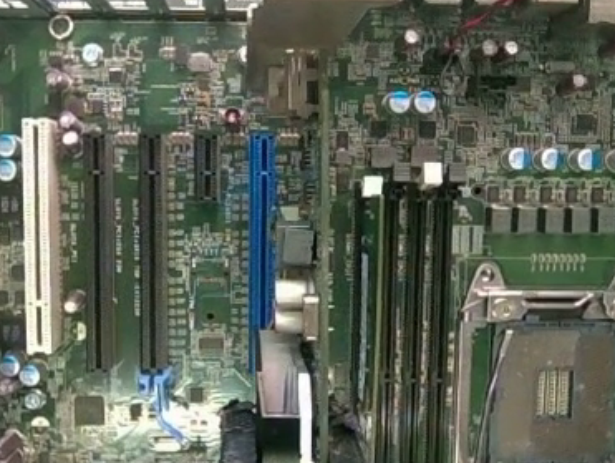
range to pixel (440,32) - 24.8 cm.
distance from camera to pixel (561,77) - 25.6 cm.
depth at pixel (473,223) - 25.7 cm.
